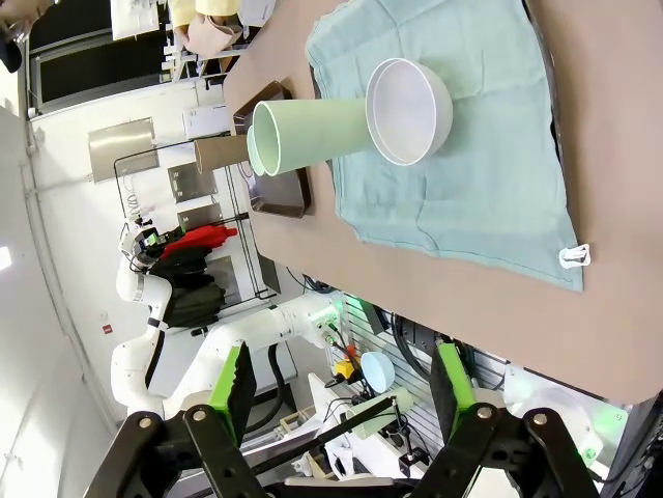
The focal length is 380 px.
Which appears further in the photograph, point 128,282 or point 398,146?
point 128,282

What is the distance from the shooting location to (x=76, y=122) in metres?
3.281

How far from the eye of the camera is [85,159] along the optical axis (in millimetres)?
3411

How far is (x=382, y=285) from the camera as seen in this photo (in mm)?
612

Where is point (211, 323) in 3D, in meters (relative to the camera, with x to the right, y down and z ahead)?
(-1.514, 0.823, 4.499)

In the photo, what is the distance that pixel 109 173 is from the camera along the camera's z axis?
11.704 ft

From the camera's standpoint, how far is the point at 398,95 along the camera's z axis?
15.61 inches

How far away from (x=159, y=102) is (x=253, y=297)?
8.581 feet

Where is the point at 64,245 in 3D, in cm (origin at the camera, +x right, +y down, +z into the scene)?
(-299.0, -12.9, 346.5)

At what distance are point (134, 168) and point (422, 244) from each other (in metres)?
4.063

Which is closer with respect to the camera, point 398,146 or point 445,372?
point 445,372

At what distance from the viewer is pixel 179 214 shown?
13.169 feet

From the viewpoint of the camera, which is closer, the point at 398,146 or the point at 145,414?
the point at 145,414

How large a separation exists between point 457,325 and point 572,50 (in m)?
0.354

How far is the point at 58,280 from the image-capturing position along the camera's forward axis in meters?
3.483

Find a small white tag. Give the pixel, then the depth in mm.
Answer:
[572, 256], 283 mm

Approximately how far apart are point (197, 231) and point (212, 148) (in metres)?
3.332

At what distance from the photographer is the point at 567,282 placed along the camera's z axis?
1.007 ft
